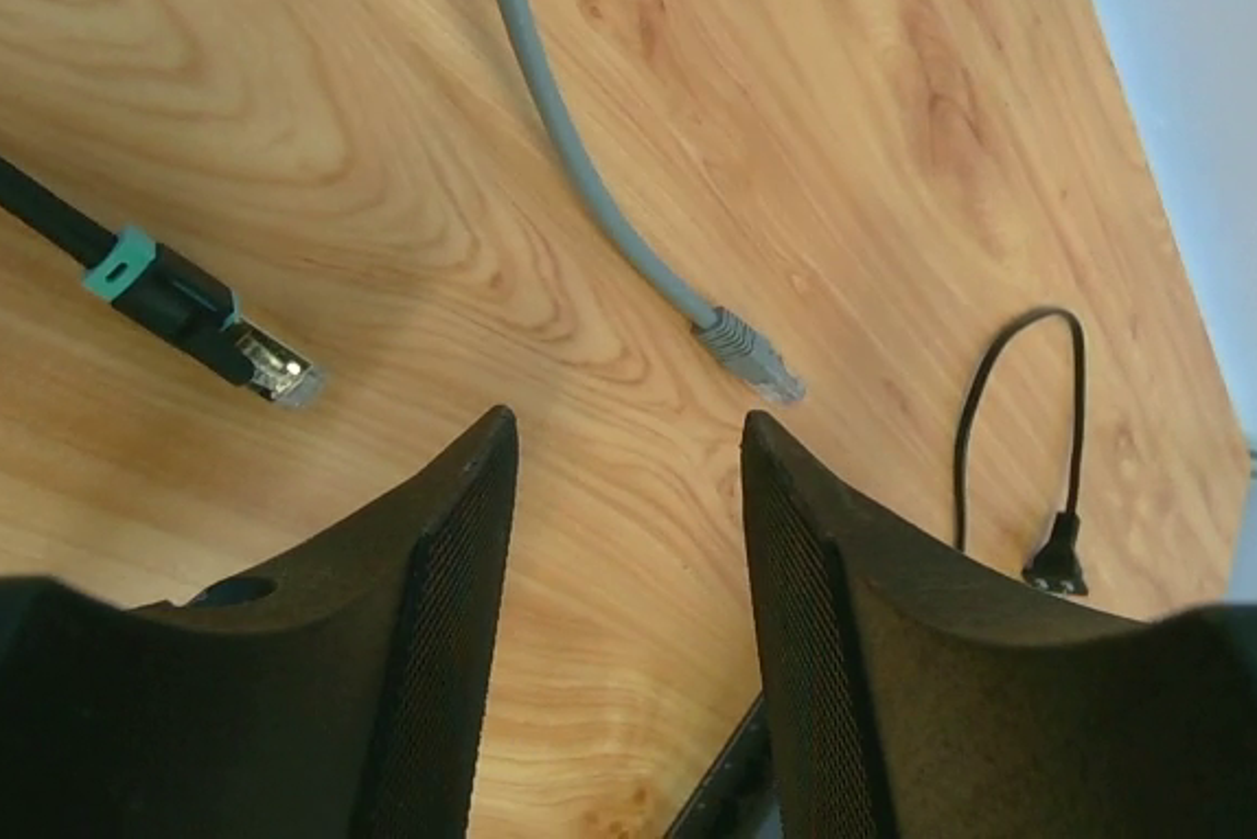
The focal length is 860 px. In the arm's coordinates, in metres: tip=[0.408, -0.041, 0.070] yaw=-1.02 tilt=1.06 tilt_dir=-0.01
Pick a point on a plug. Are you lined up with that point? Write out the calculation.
Plug: pixel (1054, 570)
Spot straight below the gripper: (443, 403)
Gap right in the picture ≈ 0.342 m
Gap up in the picture ≈ -0.112 m
Picture right, in the arm's axes = (cos(yaw), sin(yaw)) = (cos(-1.02), sin(-1.02)) = (0.523, -0.852)
Picture up, in the arm's axes = (-sin(yaw), cos(yaw)) = (0.852, 0.523)
Move = gap right × picture right + gap up × picture up = 0.342 × (0.523, -0.852) + (-0.112) × (0.852, 0.523) = (0.083, -0.350) m
Goal = tip + move = (0.408, -0.041) + (0.083, -0.350) = (0.491, -0.391) m
Distance to move = √(0.083² + (-0.350)²) = 0.360 m
Lined up (within 0.02 m)? 0.360 ≥ 0.02, so no
